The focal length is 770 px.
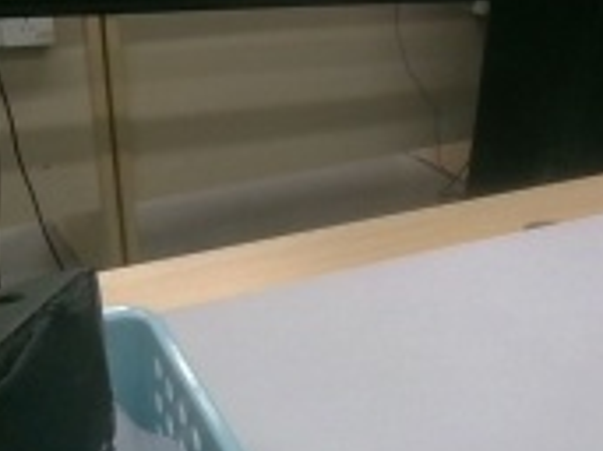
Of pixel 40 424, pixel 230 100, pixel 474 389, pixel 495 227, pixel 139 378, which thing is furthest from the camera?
pixel 230 100

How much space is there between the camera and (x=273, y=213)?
2125 millimetres

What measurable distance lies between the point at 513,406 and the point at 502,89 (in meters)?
1.224

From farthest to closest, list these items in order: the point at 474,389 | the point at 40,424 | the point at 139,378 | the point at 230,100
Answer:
the point at 230,100
the point at 474,389
the point at 139,378
the point at 40,424

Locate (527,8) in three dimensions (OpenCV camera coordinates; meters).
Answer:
(0.428, -0.410, 1.417)

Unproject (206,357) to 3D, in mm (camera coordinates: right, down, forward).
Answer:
(-49, 71, 414)

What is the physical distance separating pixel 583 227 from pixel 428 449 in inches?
11.15

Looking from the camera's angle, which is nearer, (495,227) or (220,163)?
(495,227)

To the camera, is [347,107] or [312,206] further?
[312,206]

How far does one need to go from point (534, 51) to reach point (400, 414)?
123.0 centimetres

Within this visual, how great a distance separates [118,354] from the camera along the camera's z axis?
0.995ft

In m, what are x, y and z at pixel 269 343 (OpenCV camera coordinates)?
(-0.016, 0.066, 0.427)

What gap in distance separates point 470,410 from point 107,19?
1.227m

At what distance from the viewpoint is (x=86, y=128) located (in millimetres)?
1482

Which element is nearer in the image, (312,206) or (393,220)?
(393,220)

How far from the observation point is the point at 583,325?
1.454 ft

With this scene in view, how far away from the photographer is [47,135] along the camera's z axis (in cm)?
145.6

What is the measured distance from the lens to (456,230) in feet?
2.000

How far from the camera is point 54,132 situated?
1456 millimetres

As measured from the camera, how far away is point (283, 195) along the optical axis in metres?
2.235

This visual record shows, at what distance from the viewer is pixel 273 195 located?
2233mm

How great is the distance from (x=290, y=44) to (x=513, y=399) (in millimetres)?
1307

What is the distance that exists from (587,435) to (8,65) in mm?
1254
